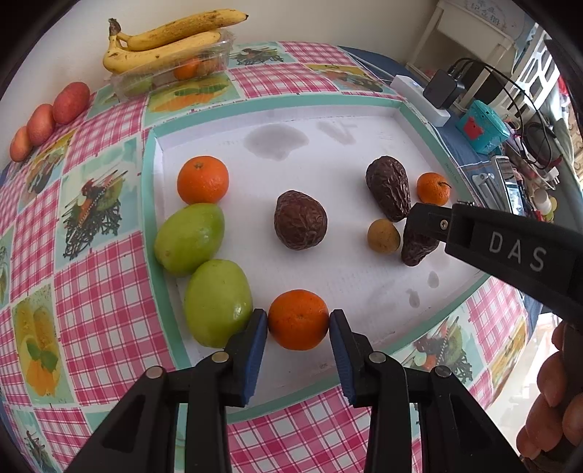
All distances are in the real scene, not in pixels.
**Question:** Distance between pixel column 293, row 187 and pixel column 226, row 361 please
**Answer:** approx. 13.9 cm

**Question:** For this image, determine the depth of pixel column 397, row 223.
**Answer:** approx. 17.8 cm

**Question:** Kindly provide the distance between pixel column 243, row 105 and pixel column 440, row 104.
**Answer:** approx. 30.1 cm

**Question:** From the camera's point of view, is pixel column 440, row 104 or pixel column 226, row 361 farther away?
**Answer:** pixel column 440, row 104

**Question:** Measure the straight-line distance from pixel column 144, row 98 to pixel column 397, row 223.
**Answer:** approx. 34.6 cm

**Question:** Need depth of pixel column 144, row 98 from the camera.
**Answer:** approx. 19.3 cm

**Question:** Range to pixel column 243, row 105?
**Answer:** approx. 16.7 cm

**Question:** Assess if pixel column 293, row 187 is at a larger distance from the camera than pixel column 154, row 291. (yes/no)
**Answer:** yes

